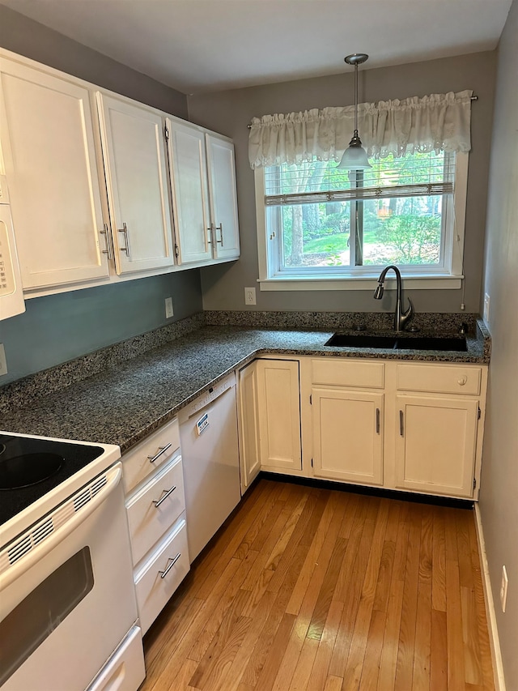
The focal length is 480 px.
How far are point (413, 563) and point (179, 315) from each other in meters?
1.93

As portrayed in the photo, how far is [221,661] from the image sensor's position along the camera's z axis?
1.74 meters

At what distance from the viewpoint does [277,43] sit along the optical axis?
228 cm

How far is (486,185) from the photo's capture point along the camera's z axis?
104 inches

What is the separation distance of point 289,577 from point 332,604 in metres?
0.24

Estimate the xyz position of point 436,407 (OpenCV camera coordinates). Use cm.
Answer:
(90, 31, 244)

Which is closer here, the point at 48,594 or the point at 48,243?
the point at 48,594

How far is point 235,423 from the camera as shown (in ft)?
8.11

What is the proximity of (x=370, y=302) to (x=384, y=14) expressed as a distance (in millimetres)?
1507

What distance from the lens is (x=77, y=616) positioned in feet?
4.32

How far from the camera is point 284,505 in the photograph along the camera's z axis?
2.71 m

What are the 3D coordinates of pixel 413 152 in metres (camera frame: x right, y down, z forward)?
(0.88, -1.10, 2.74)

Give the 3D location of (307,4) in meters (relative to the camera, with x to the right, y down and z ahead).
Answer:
(0.19, -1.35, 1.90)

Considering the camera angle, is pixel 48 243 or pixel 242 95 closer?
pixel 48 243

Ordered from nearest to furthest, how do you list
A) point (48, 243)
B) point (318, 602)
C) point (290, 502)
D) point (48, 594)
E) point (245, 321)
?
point (48, 594), point (48, 243), point (318, 602), point (290, 502), point (245, 321)

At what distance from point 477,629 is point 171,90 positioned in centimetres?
314

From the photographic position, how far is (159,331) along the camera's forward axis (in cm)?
283

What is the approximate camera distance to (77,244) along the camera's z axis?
71.8 inches

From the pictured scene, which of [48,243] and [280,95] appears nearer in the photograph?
[48,243]

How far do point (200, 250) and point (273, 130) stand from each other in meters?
0.92

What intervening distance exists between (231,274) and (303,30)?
4.96 feet

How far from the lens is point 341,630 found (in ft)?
6.11

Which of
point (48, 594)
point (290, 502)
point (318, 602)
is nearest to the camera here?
point (48, 594)
